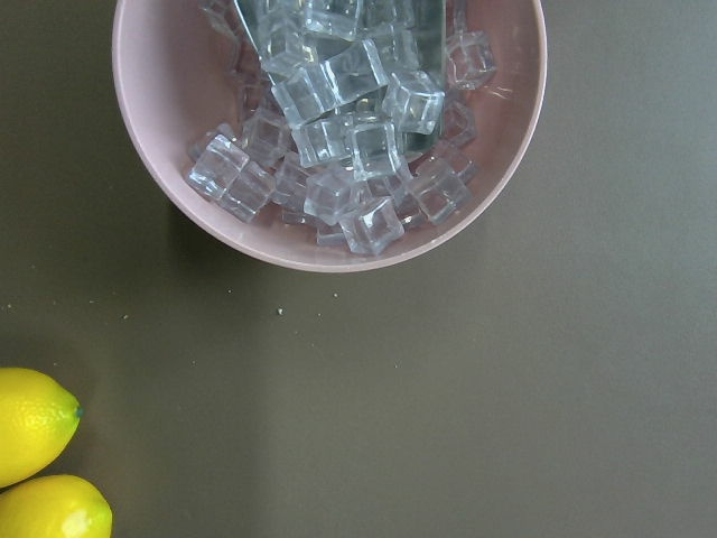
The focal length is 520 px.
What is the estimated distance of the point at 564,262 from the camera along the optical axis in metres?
0.348

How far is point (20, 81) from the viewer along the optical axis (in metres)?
0.328

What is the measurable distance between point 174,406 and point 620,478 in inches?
12.03

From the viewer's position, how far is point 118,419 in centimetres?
33.8

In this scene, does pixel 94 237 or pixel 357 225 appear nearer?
pixel 357 225

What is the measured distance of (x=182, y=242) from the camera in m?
0.336

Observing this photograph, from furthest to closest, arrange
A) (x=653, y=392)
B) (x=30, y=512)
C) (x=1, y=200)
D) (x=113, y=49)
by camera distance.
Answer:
1. (x=653, y=392)
2. (x=1, y=200)
3. (x=30, y=512)
4. (x=113, y=49)

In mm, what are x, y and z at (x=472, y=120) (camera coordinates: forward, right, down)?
(296, 64, -84)

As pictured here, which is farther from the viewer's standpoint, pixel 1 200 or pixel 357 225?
pixel 1 200

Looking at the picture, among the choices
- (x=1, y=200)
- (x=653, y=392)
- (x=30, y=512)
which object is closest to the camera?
(x=30, y=512)

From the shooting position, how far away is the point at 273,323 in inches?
13.41

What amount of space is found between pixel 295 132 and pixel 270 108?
0.035 meters

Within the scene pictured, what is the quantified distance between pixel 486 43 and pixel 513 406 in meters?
0.229

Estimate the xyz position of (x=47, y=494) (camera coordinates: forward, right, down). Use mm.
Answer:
(297, -180, 131)

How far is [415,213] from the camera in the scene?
0.274 metres

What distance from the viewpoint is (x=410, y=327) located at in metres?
0.345

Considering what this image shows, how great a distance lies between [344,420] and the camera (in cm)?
34.5

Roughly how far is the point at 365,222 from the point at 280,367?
13.2cm

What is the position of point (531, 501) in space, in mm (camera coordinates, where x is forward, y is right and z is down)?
(353, 117, 160)

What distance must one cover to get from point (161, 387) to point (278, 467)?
3.67 inches

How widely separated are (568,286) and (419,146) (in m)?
0.156

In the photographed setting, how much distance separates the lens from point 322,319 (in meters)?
0.342

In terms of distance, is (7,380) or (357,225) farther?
(7,380)
